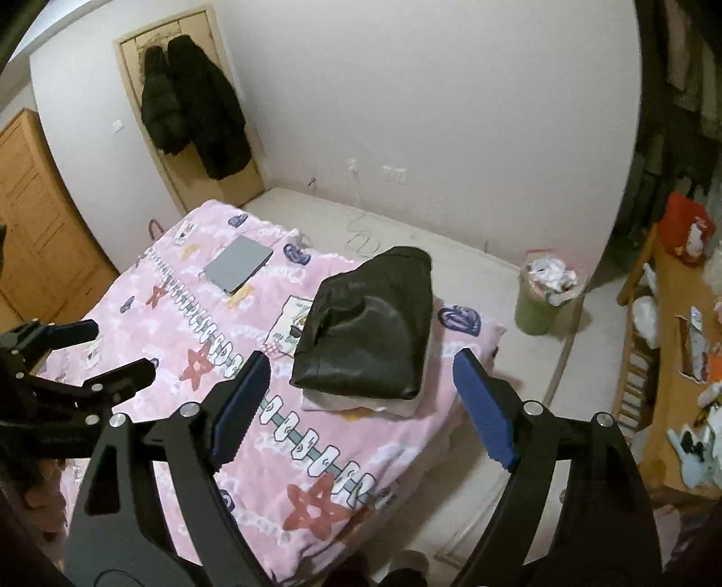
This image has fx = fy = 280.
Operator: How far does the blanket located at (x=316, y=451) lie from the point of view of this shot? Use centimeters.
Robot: 51.7
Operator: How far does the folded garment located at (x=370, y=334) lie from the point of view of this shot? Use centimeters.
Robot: 55.6
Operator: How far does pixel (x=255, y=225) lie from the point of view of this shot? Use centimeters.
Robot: 121.0
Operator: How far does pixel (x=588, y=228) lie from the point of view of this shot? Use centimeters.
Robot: 95.3
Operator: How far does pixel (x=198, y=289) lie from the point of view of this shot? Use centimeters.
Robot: 99.5
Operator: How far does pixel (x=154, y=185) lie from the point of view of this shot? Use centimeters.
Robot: 179.9
